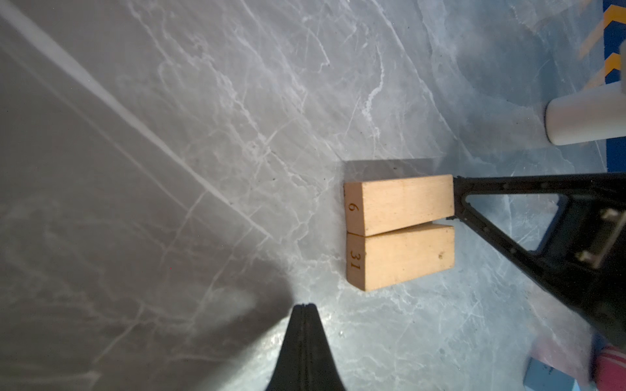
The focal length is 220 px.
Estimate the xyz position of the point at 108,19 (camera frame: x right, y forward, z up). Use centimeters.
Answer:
(-6.5, 7.3, 5.3)

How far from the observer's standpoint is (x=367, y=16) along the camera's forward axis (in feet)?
0.410

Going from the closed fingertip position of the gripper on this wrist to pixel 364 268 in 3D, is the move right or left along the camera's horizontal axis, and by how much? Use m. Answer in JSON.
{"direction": "right", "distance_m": 0.029}

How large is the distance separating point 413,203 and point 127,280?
131 millimetres

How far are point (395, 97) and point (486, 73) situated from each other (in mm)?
119

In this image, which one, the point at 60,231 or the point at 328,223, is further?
the point at 328,223

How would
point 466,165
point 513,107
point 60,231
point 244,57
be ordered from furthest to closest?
point 513,107 → point 466,165 → point 244,57 → point 60,231

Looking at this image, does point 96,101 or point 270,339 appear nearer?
point 96,101

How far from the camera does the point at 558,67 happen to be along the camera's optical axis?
26.8 cm

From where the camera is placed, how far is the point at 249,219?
0.310 ft

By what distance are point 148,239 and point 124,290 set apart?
0.67 inches

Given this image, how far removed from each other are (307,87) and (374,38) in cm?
5.6

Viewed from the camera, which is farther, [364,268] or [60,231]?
[364,268]

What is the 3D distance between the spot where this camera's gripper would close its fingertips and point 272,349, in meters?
0.022

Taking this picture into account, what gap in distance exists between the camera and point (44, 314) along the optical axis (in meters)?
0.066

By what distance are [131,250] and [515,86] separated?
31.9 cm

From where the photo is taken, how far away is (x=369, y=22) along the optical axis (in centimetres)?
12.6

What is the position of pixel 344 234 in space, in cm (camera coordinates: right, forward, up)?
(2.1, 11.7, -2.2)

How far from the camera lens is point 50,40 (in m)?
0.067

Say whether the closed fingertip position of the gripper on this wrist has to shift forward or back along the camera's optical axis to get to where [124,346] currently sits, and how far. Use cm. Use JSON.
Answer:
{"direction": "back", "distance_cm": 1.9}

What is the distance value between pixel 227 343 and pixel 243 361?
0.44 inches

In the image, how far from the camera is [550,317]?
25.5cm

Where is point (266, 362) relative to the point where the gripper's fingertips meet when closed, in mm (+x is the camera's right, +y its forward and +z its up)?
(-16, 4, -20)

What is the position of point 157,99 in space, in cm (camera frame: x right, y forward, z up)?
(-5.3, 7.9, 3.1)

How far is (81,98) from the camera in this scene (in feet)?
0.229

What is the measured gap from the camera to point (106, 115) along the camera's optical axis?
73 millimetres

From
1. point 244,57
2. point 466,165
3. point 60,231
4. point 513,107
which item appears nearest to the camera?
point 60,231
